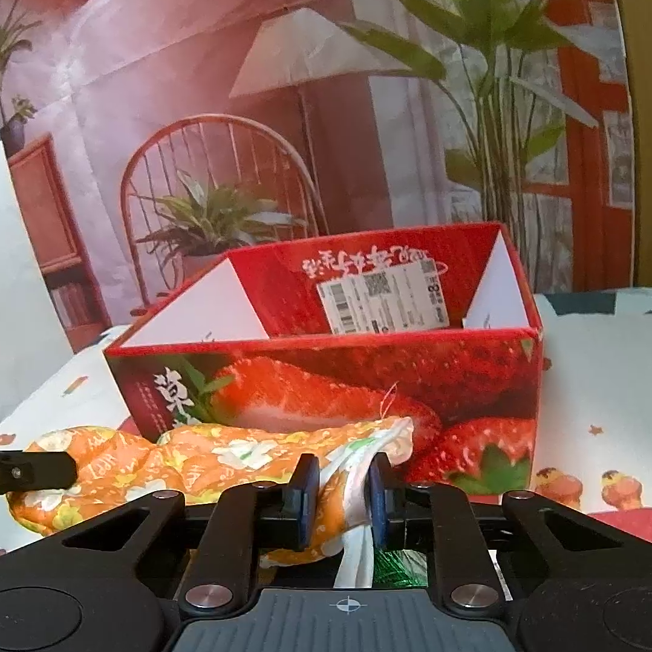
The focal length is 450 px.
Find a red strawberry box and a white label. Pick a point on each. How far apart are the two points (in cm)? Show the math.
Red strawberry box: pixel (328, 367), depth ~ 26.6 cm
White label: pixel (399, 296), depth ~ 46.9 cm
Difference across the image ~ 9.6 cm
Depth difference = 46.9 - 26.6 = 20.3 cm
Total distance = sqrt(difference across the image**2 + depth difference**2) = sqrt(9.6**2 + 20.3**2) = 22.5 cm
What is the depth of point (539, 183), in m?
0.591
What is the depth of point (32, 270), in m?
1.021
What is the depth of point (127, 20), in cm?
57.0
